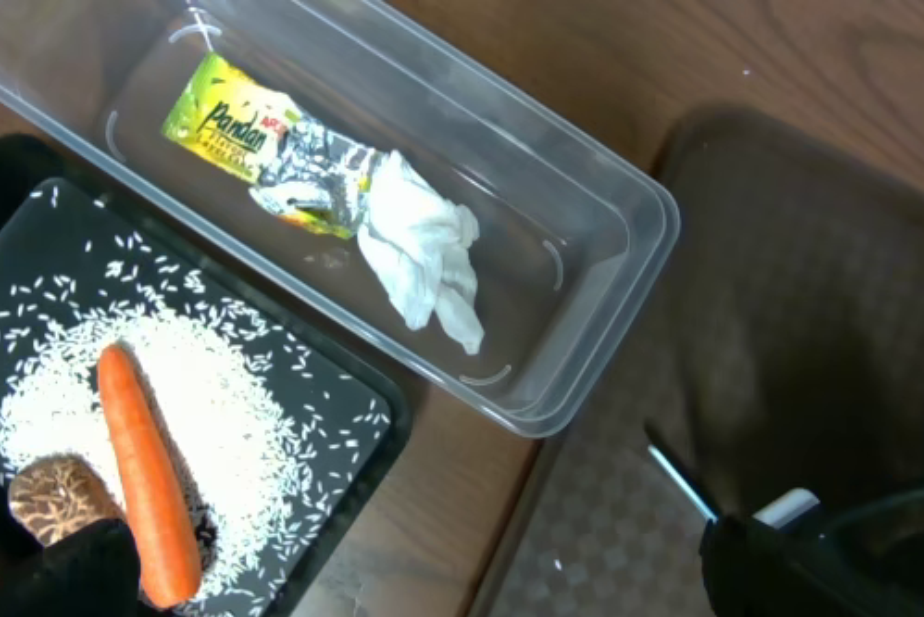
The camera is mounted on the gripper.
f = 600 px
For someone standing behind the camera and looking the same way, is the carrot at (x=156, y=510) to their right or left?
=> Left
If arms enter from the left and right edges of the photo and the nearer arm always does the grasp, should the right arm take the black tray at (x=13, y=167)?
=> No
If the camera swivels sideways, in which direction, left or right, does the black tray at (x=13, y=167) get centred before it is lost?
=> Left
Dragging the carrot at (x=156, y=510) to the left in the image: toward the centre or away from the centre?
=> Away from the centre
